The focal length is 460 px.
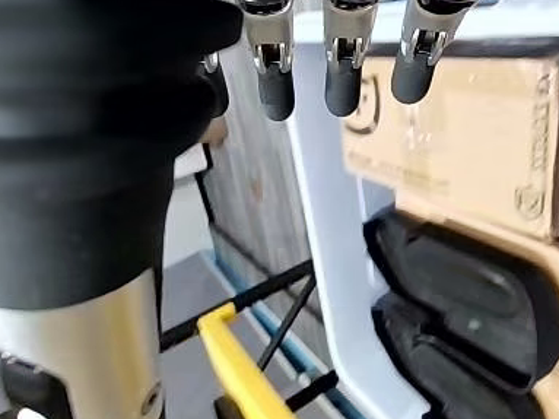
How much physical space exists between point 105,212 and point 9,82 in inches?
0.78

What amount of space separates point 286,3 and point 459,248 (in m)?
0.36

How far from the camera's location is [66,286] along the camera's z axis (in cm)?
6.7

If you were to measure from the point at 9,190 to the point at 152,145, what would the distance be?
0.02 metres

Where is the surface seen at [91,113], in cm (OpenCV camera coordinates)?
(-2.2, -1.1, 5.5)

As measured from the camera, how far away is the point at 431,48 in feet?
0.47

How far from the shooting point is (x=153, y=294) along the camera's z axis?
80mm

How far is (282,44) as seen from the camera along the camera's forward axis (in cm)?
14.9

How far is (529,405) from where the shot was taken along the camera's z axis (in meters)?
0.43

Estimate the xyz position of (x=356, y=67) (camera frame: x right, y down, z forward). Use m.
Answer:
(0.028, -0.052, 0.163)

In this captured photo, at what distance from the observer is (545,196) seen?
324 millimetres

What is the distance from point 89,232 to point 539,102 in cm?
32.0

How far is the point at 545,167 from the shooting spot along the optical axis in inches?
12.44

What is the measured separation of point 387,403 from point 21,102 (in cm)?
61.6

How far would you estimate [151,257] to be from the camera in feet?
0.24

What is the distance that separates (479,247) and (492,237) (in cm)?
1.6

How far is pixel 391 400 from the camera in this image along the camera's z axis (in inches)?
23.15

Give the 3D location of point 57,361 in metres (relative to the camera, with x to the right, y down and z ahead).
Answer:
(-0.033, 0.022, 0.073)
